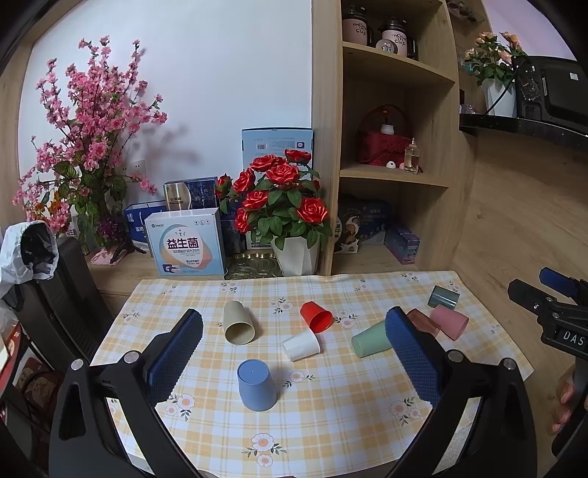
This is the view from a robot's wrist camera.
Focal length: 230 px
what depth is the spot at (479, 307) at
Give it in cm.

55.7 centimeters

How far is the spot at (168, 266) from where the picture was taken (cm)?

76.1 centimeters

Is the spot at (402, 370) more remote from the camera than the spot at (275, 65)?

no

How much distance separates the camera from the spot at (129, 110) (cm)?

53.7 centimeters

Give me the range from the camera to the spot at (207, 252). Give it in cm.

75.3 centimeters

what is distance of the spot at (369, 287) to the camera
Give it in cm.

69.6 centimeters

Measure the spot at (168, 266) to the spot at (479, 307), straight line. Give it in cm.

113.9 centimeters

